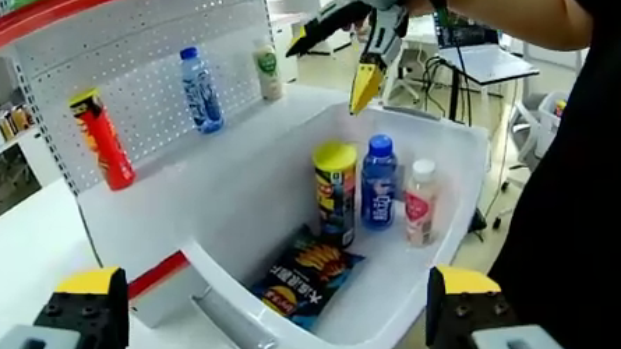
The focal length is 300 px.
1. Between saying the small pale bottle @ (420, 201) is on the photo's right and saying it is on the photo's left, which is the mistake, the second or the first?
The second.
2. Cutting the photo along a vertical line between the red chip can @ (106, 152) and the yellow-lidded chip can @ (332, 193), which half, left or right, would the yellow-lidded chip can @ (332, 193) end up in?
Right.
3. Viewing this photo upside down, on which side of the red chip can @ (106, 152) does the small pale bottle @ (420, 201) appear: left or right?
Left.
